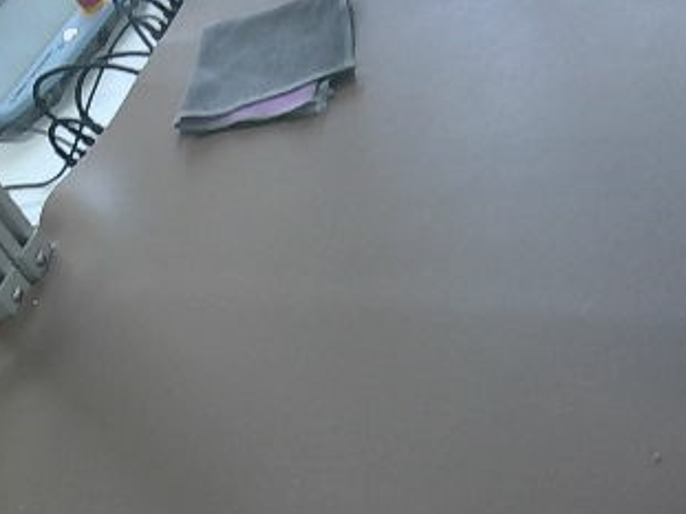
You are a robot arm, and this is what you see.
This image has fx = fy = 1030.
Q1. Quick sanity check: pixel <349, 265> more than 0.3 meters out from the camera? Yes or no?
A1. Yes

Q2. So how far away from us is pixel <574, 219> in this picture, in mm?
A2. Around 568 millimeters

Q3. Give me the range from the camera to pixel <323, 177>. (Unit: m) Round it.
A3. Around 0.67 meters

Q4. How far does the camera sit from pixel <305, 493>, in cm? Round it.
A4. Around 50 centimeters

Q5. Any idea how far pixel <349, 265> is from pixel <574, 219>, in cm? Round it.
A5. Around 13 centimeters

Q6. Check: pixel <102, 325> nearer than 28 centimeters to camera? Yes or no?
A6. No

